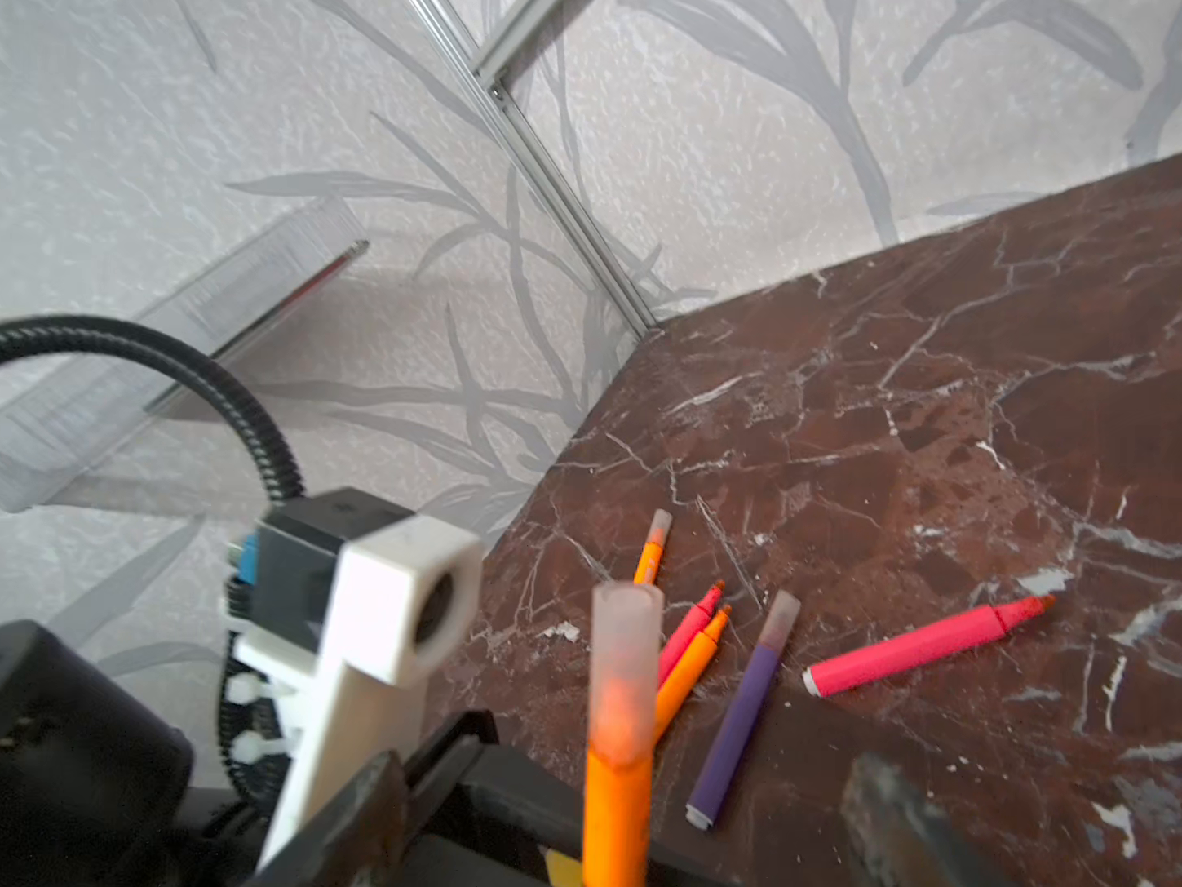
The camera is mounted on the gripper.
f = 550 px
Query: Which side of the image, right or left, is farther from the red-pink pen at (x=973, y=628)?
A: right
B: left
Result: B
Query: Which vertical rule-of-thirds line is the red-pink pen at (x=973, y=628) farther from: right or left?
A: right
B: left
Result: B
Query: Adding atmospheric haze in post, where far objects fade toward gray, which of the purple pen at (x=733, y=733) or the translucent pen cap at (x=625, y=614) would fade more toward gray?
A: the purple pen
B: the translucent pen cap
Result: A
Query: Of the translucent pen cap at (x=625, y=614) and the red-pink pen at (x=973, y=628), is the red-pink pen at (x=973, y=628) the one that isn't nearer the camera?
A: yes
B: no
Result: A
